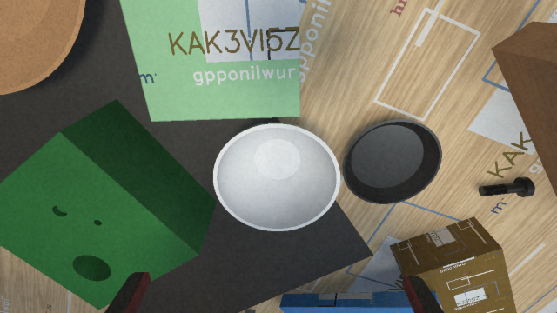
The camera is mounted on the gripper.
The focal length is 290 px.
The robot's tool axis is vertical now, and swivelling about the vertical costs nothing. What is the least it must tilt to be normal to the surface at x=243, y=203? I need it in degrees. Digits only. 61
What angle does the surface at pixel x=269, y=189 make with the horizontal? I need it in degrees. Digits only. 43
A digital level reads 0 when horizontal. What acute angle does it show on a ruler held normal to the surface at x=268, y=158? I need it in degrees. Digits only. 90
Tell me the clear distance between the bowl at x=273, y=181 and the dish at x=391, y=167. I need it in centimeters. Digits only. 1.4
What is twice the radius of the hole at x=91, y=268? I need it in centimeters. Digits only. 2.5
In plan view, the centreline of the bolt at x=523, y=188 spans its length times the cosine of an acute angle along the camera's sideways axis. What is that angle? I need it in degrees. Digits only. 8
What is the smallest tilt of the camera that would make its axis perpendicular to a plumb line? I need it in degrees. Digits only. 62
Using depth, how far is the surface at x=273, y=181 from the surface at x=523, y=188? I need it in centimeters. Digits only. 18.8
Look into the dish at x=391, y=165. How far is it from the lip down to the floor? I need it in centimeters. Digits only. 1.0
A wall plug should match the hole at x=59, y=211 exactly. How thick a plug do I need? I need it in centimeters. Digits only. 0.8
